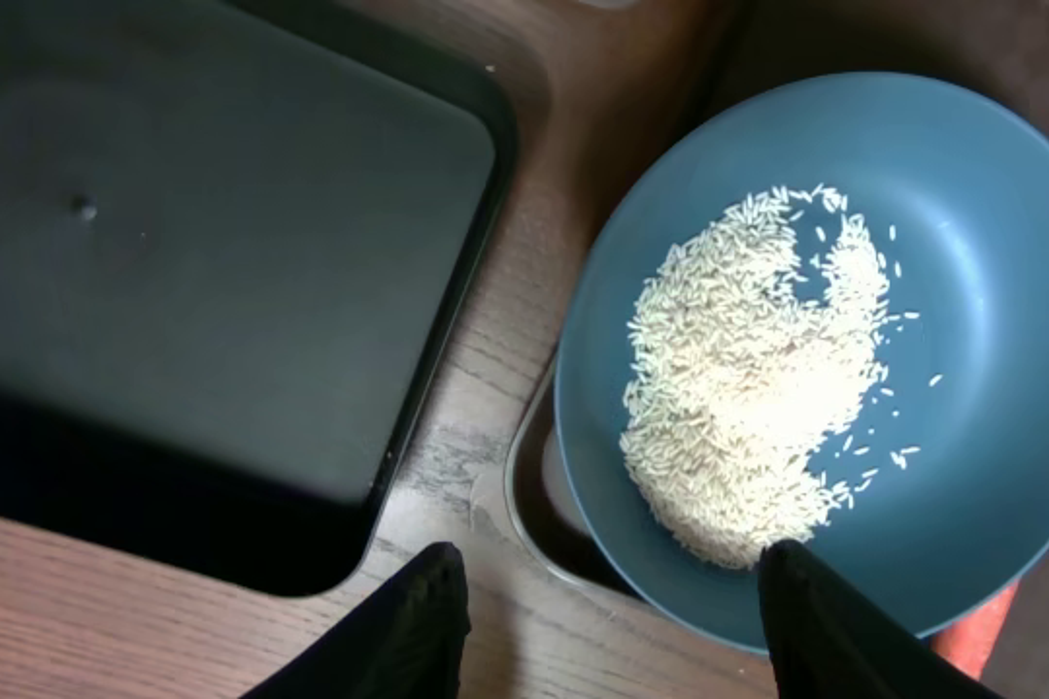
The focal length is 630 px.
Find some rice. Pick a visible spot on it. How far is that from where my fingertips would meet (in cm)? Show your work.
Where the fingertips would meet: pixel (608, 574), depth ≈ 9.5 cm
Rice: pixel (754, 366), depth ≈ 24.6 cm
Forward = object depth − fingertip depth = 24.6 − 9.5 = 15.1 cm
Right of the fingertips ≈ 5.5 cm
Down from the fingertips ≈ -2.8 cm
Total distance = √(forward² + right² + down²) = √(15.1² + 5.5² + (-2.8)²) = 16.3 cm
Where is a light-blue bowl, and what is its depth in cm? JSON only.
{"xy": [948, 173], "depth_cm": 22.4}
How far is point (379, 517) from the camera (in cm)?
24.6
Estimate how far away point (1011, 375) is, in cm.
24.7
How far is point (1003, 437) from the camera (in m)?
0.249
